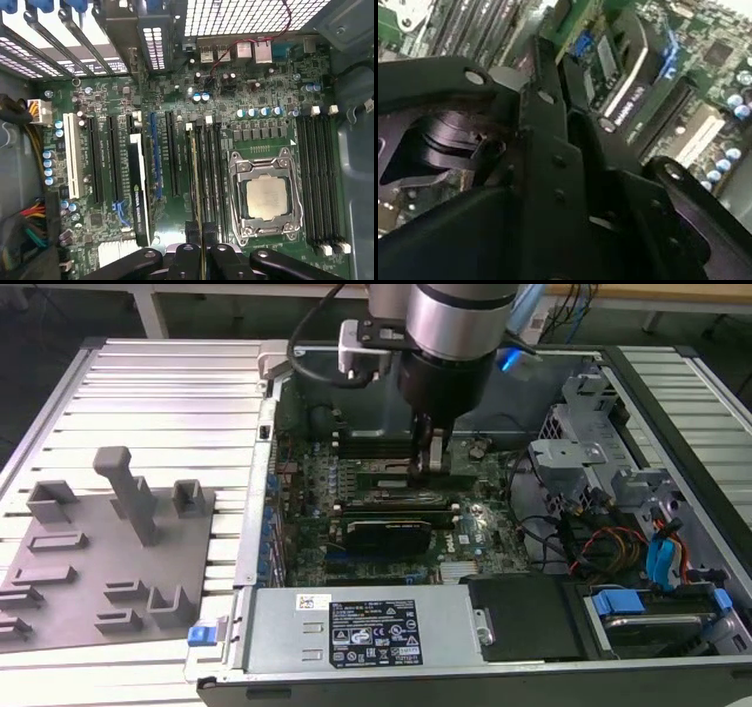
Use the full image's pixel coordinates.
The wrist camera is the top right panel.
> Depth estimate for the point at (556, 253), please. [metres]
0.073 m.
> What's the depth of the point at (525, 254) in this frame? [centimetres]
6.9 cm.
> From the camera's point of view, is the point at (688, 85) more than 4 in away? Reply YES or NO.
YES.
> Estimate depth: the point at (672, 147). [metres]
0.281 m.
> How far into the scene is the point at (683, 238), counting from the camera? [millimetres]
92 mm.
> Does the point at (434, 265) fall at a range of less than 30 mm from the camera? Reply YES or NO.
NO.
